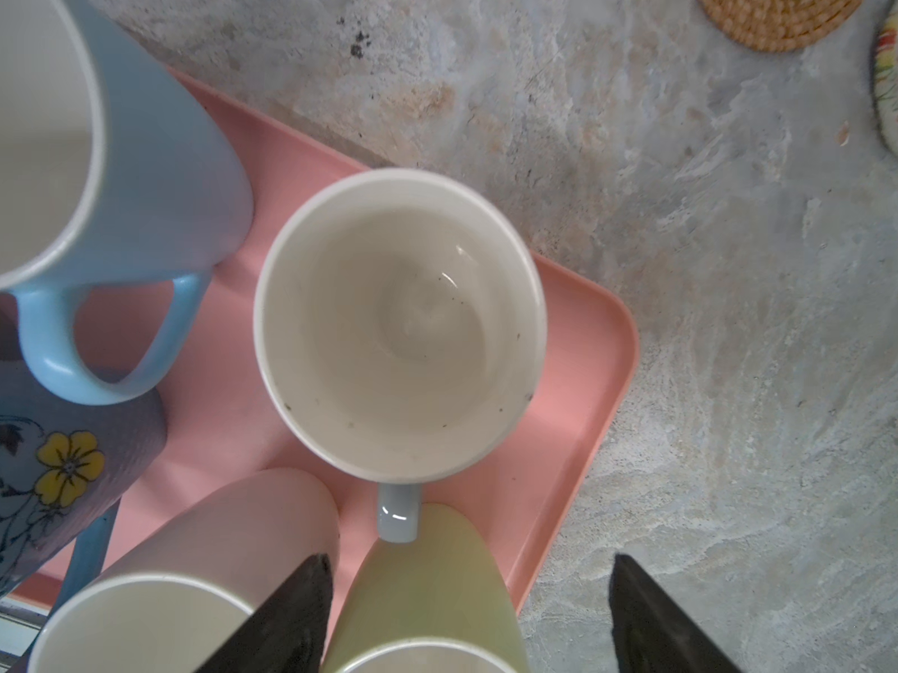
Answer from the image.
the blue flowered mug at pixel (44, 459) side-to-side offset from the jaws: 14.4 centimetres left
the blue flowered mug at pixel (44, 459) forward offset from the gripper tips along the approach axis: 3.7 centimetres
